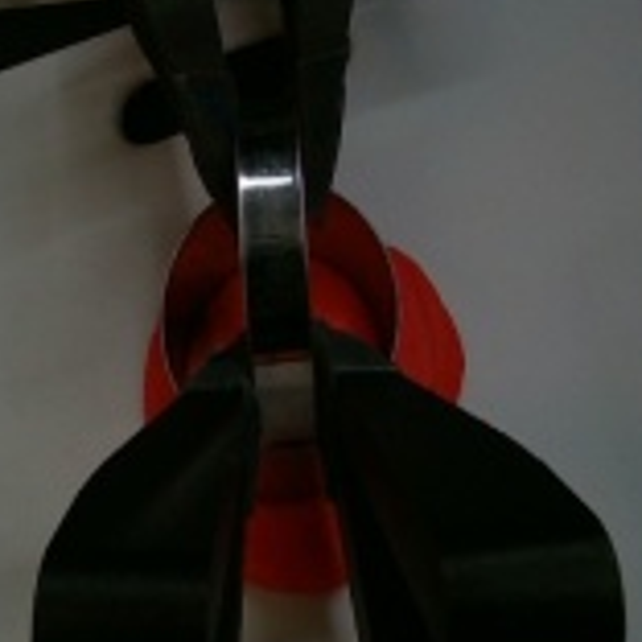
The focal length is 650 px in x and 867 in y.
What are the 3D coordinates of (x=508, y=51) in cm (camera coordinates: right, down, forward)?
(6.3, -6.9, 22.7)

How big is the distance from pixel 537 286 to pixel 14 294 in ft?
0.546

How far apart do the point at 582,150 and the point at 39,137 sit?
18.6 cm

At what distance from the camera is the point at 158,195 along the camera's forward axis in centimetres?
21.6

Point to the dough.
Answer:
(401, 331)

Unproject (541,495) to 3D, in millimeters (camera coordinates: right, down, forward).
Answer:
(27, 16, 85)

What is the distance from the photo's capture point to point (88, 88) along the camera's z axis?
0.230m

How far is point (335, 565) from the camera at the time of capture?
169 millimetres

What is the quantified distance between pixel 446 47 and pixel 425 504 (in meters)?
0.172

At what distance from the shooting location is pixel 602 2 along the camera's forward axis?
0.233 m

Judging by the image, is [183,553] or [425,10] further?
[425,10]

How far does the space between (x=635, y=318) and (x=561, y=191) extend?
0.036 metres

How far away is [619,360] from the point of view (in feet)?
0.634

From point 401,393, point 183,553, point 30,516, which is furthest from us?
point 30,516

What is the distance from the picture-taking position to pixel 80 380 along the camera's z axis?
0.640 feet

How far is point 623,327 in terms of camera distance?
196mm

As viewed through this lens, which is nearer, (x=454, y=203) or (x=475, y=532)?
(x=475, y=532)

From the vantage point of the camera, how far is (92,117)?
0.226 metres
